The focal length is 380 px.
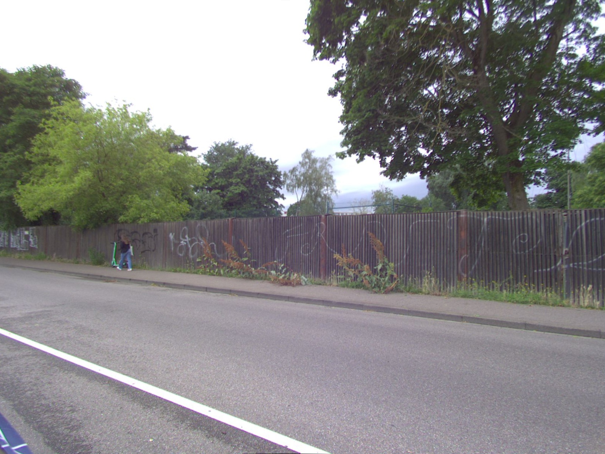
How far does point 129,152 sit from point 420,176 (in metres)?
15.3

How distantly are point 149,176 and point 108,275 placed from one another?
5641mm

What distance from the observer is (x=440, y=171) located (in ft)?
60.1

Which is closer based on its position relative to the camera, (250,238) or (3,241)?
(250,238)

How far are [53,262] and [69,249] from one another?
104 cm

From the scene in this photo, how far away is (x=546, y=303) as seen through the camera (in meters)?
8.13

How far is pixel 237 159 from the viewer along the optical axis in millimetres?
67364

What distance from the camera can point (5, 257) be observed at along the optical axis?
25376 millimetres

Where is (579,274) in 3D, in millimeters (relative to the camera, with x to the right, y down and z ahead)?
(5781, 957, 8118)

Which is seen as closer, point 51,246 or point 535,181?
point 535,181

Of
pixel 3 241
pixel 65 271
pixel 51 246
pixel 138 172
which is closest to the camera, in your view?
pixel 65 271

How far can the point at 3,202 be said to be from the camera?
74.1ft

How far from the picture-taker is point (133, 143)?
57.5 ft

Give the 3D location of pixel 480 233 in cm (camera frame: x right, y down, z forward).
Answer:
(423, 16, 914)

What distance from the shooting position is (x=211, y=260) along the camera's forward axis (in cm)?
1425

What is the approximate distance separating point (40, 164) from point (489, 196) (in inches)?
980

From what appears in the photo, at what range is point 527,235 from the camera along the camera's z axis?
861 cm

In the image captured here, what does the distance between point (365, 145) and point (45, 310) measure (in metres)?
13.4

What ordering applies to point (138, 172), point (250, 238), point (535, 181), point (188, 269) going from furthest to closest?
point (535, 181) > point (138, 172) > point (188, 269) > point (250, 238)

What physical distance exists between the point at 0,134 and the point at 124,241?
12656mm

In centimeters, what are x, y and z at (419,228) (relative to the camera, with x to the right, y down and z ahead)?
(306, 5, 1006)

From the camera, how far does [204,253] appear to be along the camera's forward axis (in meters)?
14.6
